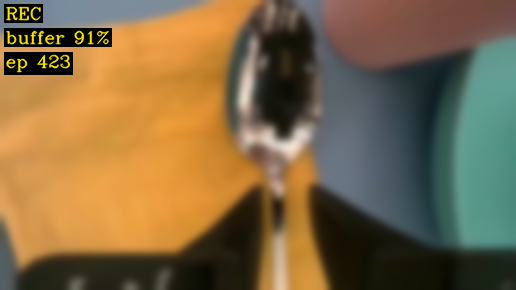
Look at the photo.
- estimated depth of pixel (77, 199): 4.1 inches
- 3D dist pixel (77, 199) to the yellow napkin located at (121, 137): 1.2 inches
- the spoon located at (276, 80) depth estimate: 4.1 inches
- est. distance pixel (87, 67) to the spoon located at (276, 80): 3.0 inches
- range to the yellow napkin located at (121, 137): 4.2 inches
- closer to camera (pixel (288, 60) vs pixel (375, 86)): pixel (288, 60)
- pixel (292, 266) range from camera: 4.8 inches
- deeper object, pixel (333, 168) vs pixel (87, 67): pixel (333, 168)
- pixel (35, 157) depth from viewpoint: 4.0 inches
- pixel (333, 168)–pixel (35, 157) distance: 5.1 inches
